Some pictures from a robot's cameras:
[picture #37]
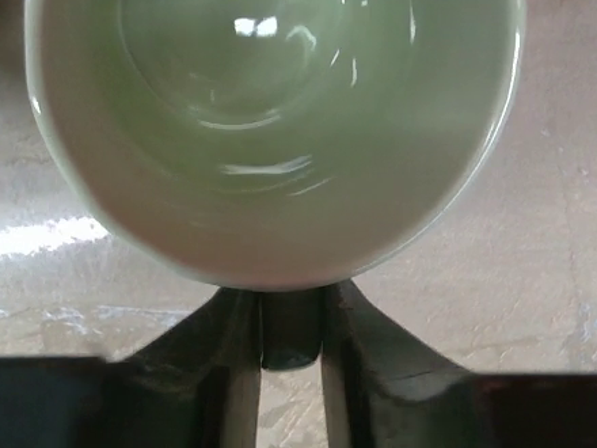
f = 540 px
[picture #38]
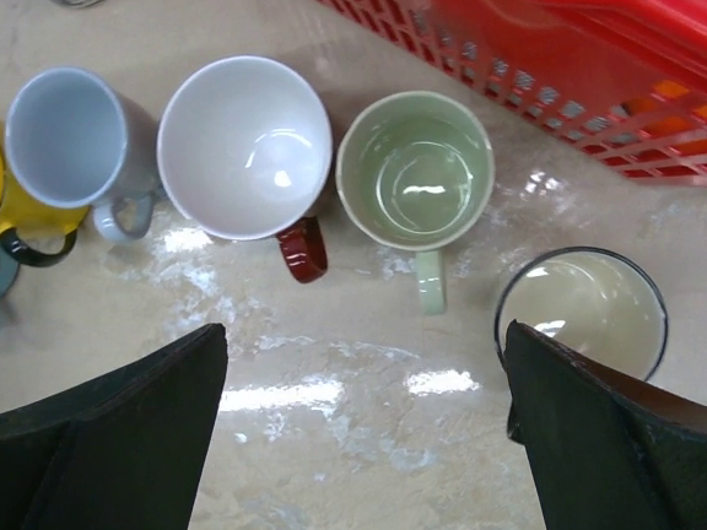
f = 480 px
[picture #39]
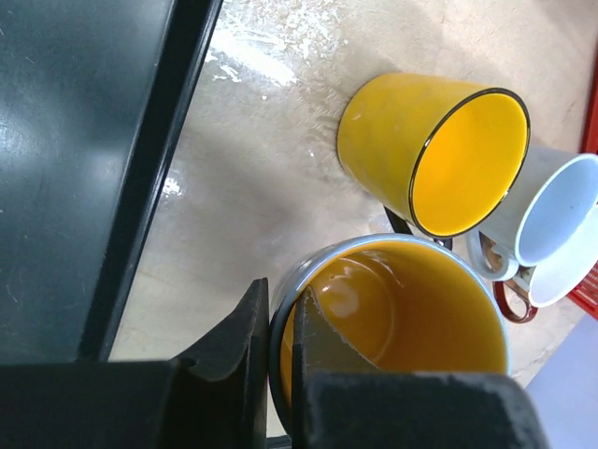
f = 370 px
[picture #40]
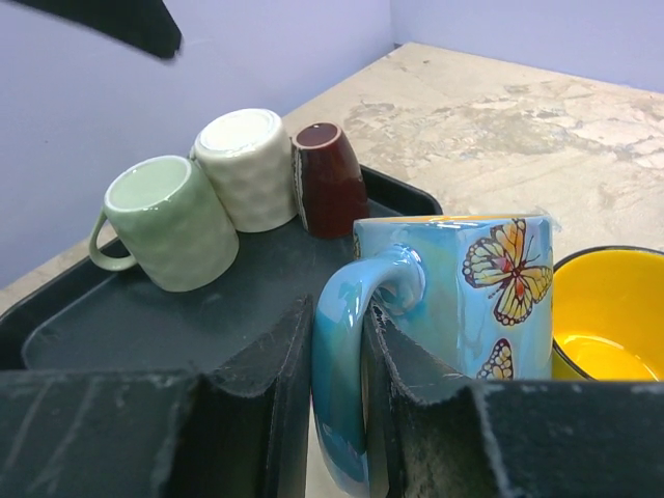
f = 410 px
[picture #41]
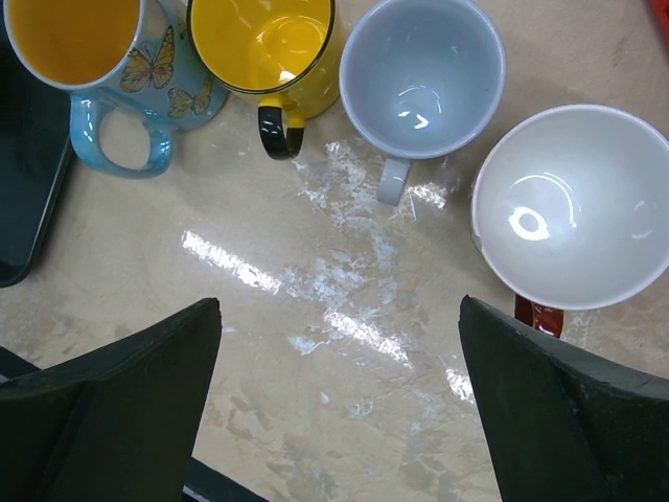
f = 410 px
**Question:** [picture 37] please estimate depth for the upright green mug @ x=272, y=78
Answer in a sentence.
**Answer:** It's 17.1cm away.

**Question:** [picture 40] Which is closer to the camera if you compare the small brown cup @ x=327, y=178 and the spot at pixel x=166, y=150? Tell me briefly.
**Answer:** Looks like the small brown cup @ x=327, y=178.

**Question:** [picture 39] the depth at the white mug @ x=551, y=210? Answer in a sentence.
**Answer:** It's about 28.6cm away.

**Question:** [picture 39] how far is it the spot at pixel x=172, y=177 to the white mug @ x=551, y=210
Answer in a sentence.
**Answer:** It comes to 28.4cm.

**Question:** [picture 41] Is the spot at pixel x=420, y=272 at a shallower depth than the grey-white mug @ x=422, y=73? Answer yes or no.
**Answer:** no

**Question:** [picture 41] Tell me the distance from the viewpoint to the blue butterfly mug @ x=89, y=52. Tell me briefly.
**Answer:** 26.1cm from the camera.

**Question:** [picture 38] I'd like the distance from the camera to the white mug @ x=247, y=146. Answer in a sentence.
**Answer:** The white mug @ x=247, y=146 sits about 35.8cm away.

